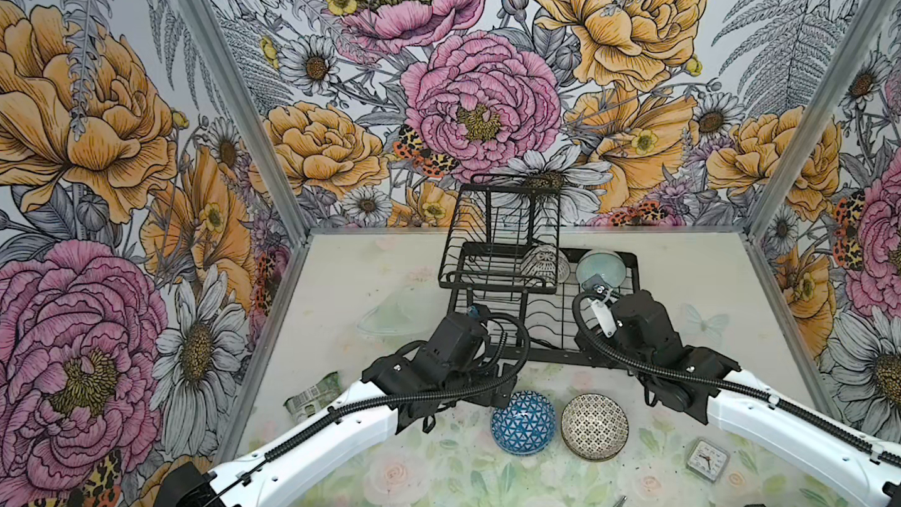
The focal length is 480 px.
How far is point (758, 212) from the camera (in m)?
1.220
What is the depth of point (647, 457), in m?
0.873
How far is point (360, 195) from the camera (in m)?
1.197
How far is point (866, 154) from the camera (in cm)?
89.8
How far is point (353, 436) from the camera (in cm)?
50.2
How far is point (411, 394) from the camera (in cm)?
54.7
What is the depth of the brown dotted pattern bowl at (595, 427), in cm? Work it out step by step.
Endpoints: (560, 427), (630, 427)
Real size: about 12.2 cm
Size in pixels = 630 - 560 = 70 px
Depth = focal length * real size / size in pixels = 480 * 12.2 / 70 = 83.7 cm
